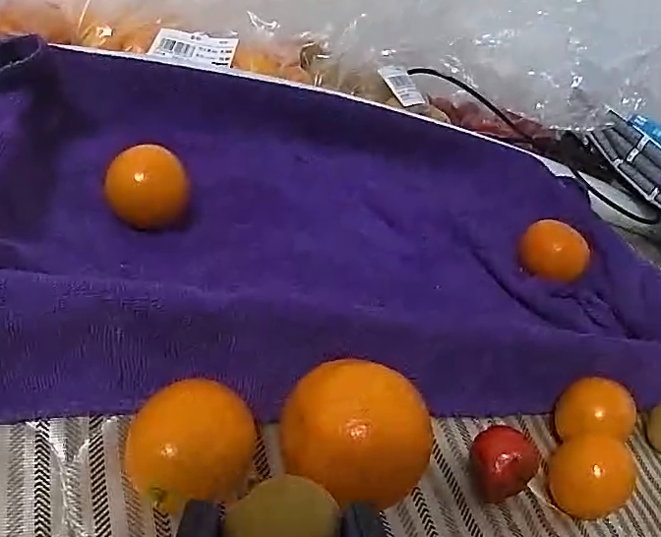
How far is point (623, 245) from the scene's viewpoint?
0.331 metres

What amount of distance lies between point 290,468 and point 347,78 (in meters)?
0.336

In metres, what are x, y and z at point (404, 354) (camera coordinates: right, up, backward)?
(0.023, -0.026, -0.185)

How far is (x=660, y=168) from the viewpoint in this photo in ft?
1.504

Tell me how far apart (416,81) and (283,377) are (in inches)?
14.14

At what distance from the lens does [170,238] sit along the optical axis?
0.234 metres

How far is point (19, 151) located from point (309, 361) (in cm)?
13.9

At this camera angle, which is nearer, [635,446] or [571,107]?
[635,446]

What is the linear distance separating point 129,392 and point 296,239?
123mm

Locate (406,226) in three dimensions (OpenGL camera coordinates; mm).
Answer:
(39, 22, -312)

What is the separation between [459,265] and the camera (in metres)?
0.300

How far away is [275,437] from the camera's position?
0.573 feet

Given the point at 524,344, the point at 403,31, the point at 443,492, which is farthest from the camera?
the point at 403,31

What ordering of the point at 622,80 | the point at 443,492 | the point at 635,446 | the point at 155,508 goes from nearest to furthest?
1. the point at 155,508
2. the point at 443,492
3. the point at 635,446
4. the point at 622,80

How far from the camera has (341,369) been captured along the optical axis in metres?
0.156

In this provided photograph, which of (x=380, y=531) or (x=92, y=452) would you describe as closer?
(x=380, y=531)

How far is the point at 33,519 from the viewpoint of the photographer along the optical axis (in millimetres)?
125

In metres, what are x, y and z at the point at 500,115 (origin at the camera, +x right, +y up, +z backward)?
(0.138, 0.127, -0.470)

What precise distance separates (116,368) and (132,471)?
33 mm

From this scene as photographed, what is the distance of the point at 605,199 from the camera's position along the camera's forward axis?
17.46 inches

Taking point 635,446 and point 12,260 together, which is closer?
point 12,260

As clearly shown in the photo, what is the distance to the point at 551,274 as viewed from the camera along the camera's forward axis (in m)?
0.313

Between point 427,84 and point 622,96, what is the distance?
0.289m
